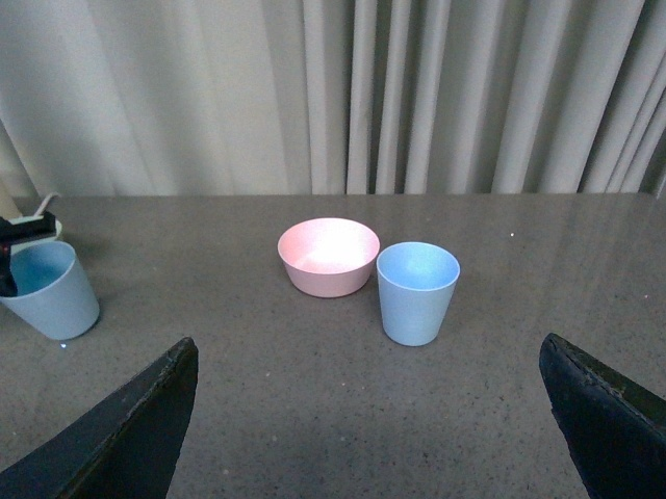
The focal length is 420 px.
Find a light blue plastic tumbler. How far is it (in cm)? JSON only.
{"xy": [417, 272], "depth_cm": 42.8}
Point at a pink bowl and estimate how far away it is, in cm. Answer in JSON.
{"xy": [327, 254], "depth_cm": 54.1}
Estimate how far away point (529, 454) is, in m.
0.319
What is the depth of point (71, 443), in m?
0.065
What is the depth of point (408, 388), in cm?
37.3
